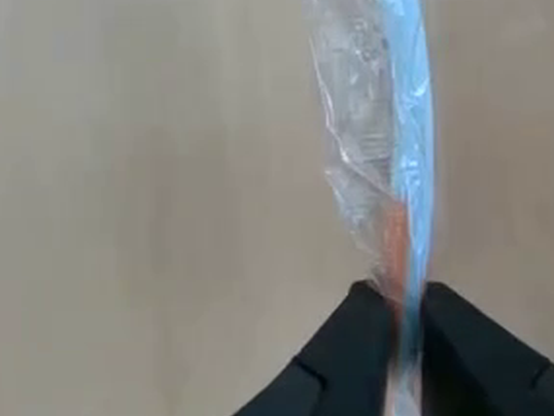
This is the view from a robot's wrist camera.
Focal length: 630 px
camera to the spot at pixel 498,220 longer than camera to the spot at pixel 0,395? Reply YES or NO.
NO

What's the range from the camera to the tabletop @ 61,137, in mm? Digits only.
148

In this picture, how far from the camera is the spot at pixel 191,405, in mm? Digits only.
157

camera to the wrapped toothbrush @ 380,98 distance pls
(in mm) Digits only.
134

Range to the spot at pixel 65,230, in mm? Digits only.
153

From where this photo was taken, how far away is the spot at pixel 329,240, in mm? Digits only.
142

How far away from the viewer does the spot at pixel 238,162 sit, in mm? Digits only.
142

